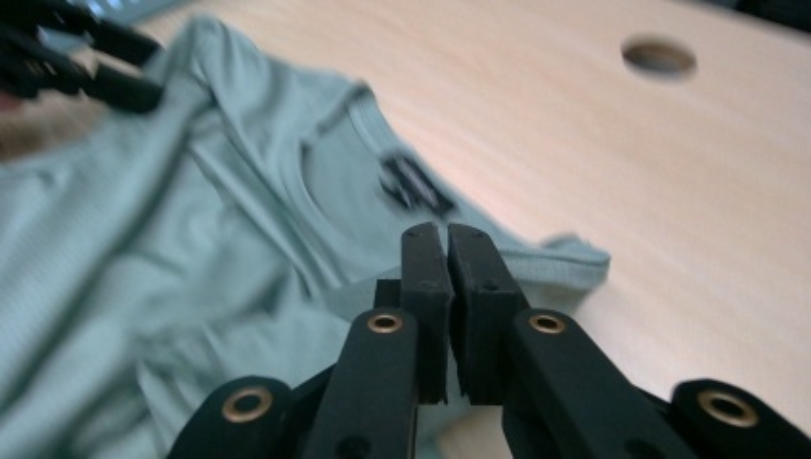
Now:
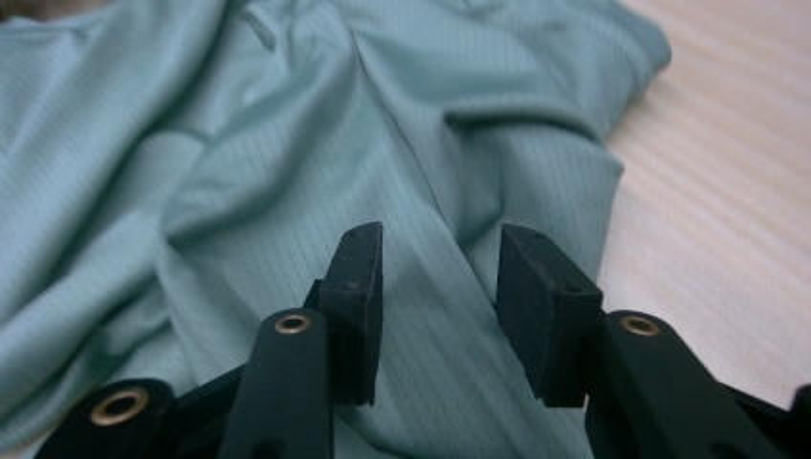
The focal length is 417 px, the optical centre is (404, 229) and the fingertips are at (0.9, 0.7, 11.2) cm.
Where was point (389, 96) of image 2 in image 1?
[324, 237]
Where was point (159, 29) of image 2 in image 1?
[120, 171]
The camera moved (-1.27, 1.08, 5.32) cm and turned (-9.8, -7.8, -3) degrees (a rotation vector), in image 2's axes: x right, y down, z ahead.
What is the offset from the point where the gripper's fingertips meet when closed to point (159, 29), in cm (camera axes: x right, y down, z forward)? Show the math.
Match in image 1: (120, 171)
Lens distortion: small
With the camera's turn undone = (120, 171) rotated by (9.8, 7.8, 3) degrees = (192, 90)
Parallax in y = 90 - 29 = 61 px
Pixels from centre = 90 - 229 = -139 px
Depth = (focal length · move down - pixels from centre · move ahead) / parallax = (417 · 1.08 - (-139) · 5.32) / 61 = (450.36 - (-739.48)) / 61 = 1189.84 / 61 = 19.5 cm
Right of the camera ≈ -11.6 cm
Down from the camera ≈ -9.4 cm
Offset = (right, down, depth) - fingertips = (-11.6, -9.4, 19.5) - (0.9, 0.7, 11.2) = (-12.5, -10.1, 8.3) cm
Would closing now pinch that exact spot? no
